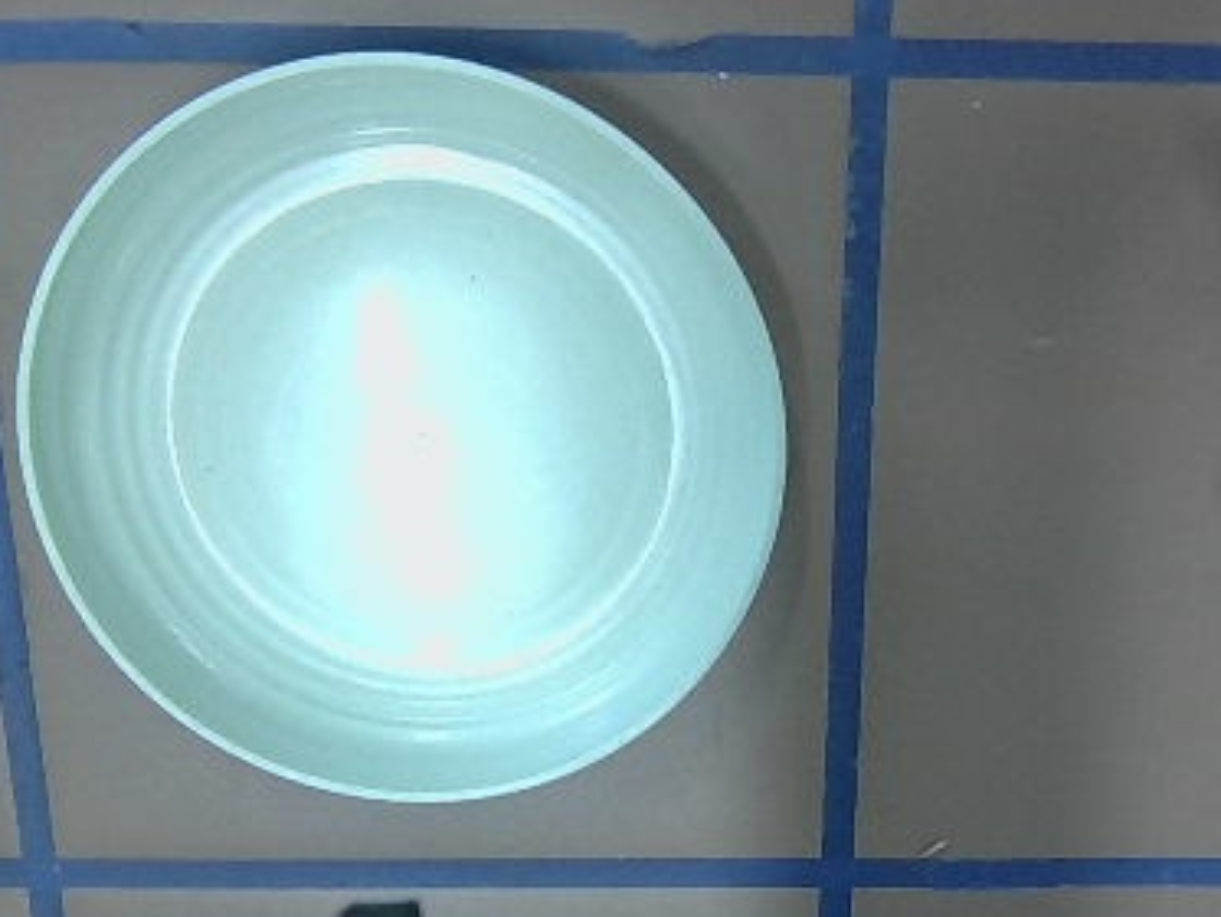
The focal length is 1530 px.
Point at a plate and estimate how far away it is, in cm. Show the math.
Location: (404, 414)
Edge pixels: (21, 395), (784, 458)
Size in the image = √((784 - 21)² + (458 - 395)²) = 766 px
Actual size ≈ 19.5 cm
Depth = focal length × actual size / size in the image = 1530 × 19.5 / 766 = 38.9 cm
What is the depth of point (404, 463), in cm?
41.4
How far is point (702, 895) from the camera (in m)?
0.47
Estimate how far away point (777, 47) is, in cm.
39.2
